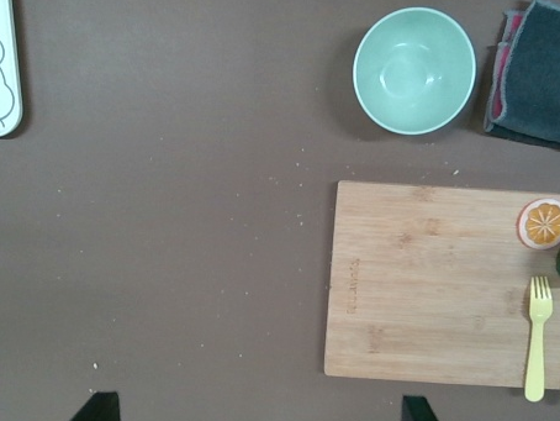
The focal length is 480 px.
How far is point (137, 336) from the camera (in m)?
0.597
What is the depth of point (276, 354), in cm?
59.6
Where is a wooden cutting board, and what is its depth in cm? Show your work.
Pixel: (434, 268)
Edges: (471, 383), (483, 190)
Apparent span = √((483 − 471)² + (383 − 190)²) = 193 px
Physical span ≈ 23.7 cm
Distance from the camera = focal length × physical span ÷ apparent span = 480 × 23.7 ÷ 193 = 58.9 cm
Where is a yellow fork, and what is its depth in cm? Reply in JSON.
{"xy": [542, 308], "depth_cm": 54.5}
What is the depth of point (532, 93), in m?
0.499
